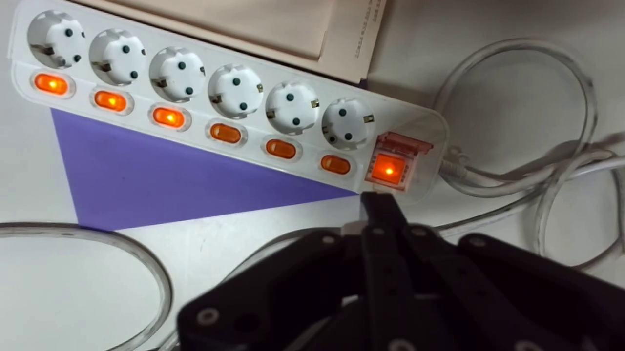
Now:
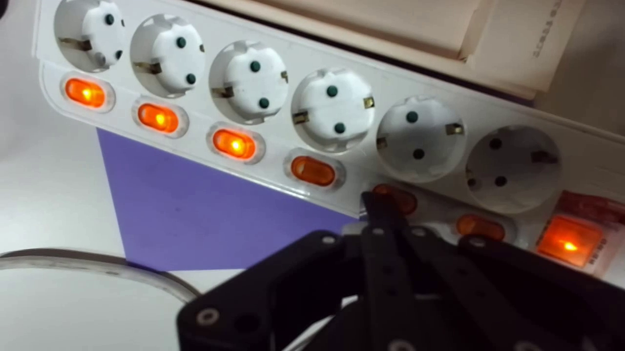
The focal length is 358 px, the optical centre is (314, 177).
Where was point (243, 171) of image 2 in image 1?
[175, 137]
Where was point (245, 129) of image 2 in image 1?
[177, 106]
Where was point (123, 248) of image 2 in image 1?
[75, 215]
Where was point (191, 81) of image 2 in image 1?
[134, 76]
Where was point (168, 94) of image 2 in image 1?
[118, 84]
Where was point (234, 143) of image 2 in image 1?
[169, 116]
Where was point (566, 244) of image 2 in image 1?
[387, 171]
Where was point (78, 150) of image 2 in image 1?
[35, 136]
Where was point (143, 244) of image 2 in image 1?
[94, 210]
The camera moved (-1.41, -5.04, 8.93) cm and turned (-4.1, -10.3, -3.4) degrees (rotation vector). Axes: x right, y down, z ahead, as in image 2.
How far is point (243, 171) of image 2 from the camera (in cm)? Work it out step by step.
In image 1: (175, 137)
Lens distortion: small
With the camera's turn undone = (175, 137) rotated by (4.1, 10.3, 3.4) degrees = (247, 107)
Shift in y = 107 − 171 = -64 px
Pixels from centre = 107 − 177 = -70 px
Depth = (focal length × move down − pixels from centre × move ahead) ÷ shift = (358 × (-5.04) − (-70) × 8.93) ÷ (-64) = (-1804.32 − (-625.1)) ÷ (-64) = -1179.22 ÷ (-64) = 18.4 cm
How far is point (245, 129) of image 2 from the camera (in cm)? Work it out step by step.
In image 1: (177, 106)
Lens distortion: small
With the camera's turn undone = (177, 106) rotated by (4.1, 10.3, 3.4) degrees = (250, 77)
Shift in y = 77 − 129 = -52 px
Pixels from centre = 77 − 177 = -100 px
Depth = (focal length × move down − pixels from centre × move ahead) ÷ shift = (358 × (-5.04) − (-100) × 8.93) ÷ (-52) = (-1804.32 − (-893)) ÷ (-52) = -911.32 ÷ (-52) = 17.5 cm
